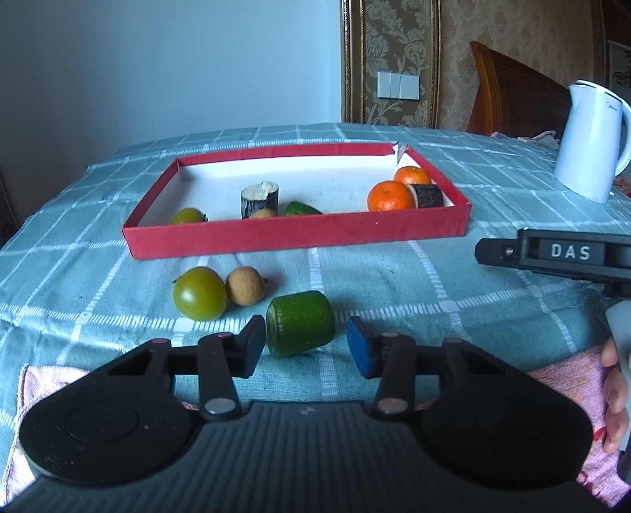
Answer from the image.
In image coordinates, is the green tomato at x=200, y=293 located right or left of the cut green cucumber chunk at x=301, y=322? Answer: left
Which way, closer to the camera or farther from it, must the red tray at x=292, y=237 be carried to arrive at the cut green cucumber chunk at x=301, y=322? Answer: closer
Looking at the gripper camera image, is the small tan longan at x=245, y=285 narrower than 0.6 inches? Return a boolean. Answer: False
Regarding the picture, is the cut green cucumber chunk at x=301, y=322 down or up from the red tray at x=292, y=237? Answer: down
